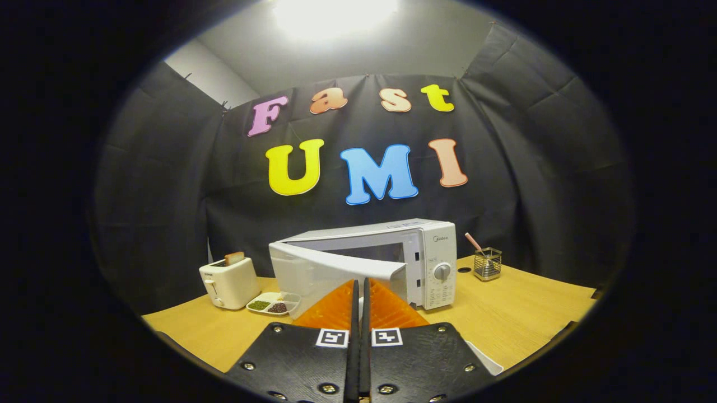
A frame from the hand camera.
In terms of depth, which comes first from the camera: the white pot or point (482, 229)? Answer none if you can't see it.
none

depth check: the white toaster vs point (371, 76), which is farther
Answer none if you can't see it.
Point (371, 76) is deeper.

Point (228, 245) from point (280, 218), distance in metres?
Close to 0.412 meters.

